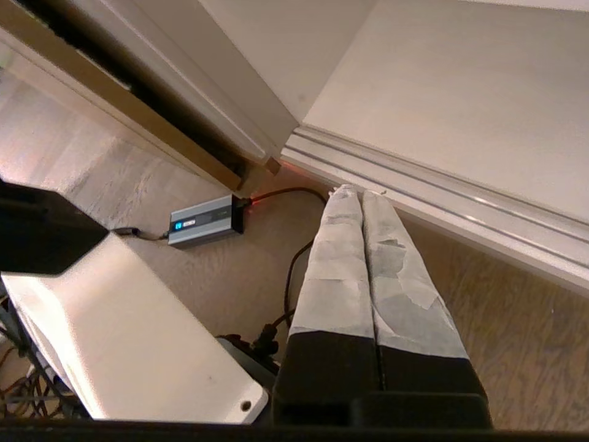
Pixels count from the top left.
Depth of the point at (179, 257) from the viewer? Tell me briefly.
111.8 cm, roughly.
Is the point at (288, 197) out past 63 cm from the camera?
Yes.
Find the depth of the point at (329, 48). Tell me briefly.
The point at (329, 48) sits about 95.1 cm away.
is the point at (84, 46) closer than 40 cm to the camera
No.
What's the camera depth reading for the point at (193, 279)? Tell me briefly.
The depth is 106.5 cm.
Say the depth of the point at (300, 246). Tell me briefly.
Its depth is about 95.6 cm.
